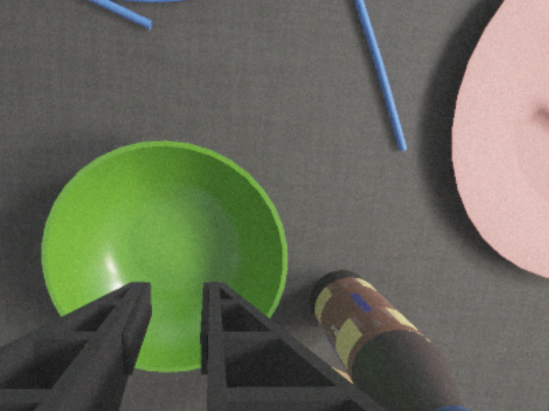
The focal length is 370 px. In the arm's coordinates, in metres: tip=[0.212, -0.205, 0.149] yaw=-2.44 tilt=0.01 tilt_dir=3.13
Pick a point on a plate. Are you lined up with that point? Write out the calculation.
Plate: pixel (548, 156)
Spot straight below the gripper: (195, 201)
Offset right in the image ≈ 0.251 m
Offset up in the image ≈ 0.032 m
Image right, in the arm's axes = (cos(yaw), sin(yaw)) = (cos(-2.44), sin(-2.44)) = (-0.764, -0.645)
Image up, in the arm's axes = (-sin(yaw), cos(yaw)) = (0.645, -0.764)
Move = offset right * image right + offset up * image up = 0.251 * (-0.764, -0.645) + 0.032 * (0.645, -0.764) = (-0.171, -0.186) m
Goal = tip + move = (0.212, -0.205) + (-0.171, -0.186) = (0.041, -0.391) m
Length of the move = sqrt((-0.171)^2 + (-0.186)^2) = 0.253 m
Lined up (within 0.02 m)? 0.253 >= 0.02, so no
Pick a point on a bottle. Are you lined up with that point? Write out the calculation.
Bottle: pixel (401, 370)
Spot straight below the gripper: (195, 201)
Offset right in the image ≈ 0.101 m
Offset up in the image ≈ -0.062 m
Image right, in the arm's axes = (cos(yaw), sin(yaw)) = (cos(-2.44), sin(-2.44)) = (-0.764, -0.645)
Image up, in the arm's axes = (-sin(yaw), cos(yaw)) = (0.645, -0.764)
Move = offset right * image right + offset up * image up = 0.101 * (-0.764, -0.645) + (-0.062) * (0.645, -0.764) = (-0.117, -0.018) m
Goal = tip + move = (0.212, -0.205) + (-0.117, -0.018) = (0.095, -0.223) m
Length of the move = sqrt((-0.117)^2 + (-0.018)^2) = 0.118 m
Lined up (within 0.02 m)? 0.118 >= 0.02, so no
